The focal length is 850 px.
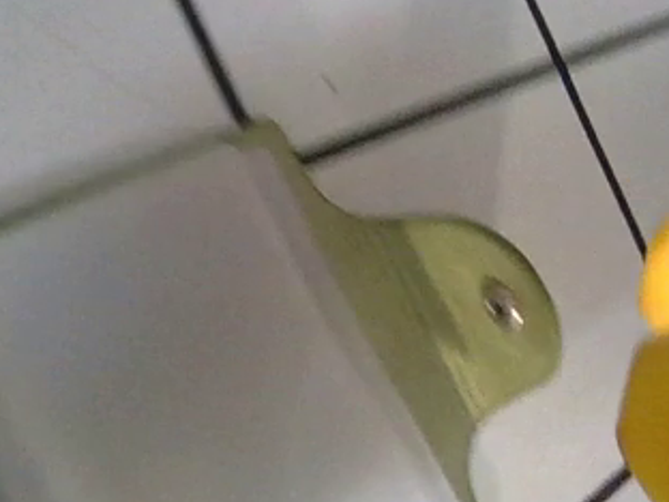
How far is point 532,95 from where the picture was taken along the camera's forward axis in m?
0.22

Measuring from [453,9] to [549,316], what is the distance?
0.08m

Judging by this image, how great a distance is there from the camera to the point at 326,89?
18.6cm

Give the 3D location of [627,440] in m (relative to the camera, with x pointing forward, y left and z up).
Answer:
(0.087, -0.031, -0.020)

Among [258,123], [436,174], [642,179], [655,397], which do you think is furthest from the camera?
[642,179]

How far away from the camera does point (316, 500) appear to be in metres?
0.15

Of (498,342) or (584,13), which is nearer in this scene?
(498,342)

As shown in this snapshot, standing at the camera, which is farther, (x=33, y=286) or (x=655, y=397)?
(x=33, y=286)

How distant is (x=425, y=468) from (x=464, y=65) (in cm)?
10.0

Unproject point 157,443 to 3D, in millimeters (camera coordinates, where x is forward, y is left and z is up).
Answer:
(135, 28, -31)

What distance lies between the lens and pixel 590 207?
0.22 meters

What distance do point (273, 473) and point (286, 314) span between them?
2.9 cm

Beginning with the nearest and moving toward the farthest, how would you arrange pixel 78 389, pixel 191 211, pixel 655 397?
pixel 655 397 → pixel 78 389 → pixel 191 211

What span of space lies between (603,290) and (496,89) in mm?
58

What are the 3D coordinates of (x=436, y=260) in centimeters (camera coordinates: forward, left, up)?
(18.4, -2.2, -0.2)

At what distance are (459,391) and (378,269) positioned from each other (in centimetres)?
3.1

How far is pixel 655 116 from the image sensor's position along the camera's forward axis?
9.71 inches

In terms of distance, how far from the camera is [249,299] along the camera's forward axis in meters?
0.15

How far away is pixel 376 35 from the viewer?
0.20 meters

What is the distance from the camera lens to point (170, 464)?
135 mm

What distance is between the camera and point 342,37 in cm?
19.2

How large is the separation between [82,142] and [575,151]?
12.9 centimetres

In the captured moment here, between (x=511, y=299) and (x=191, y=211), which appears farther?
(x=511, y=299)
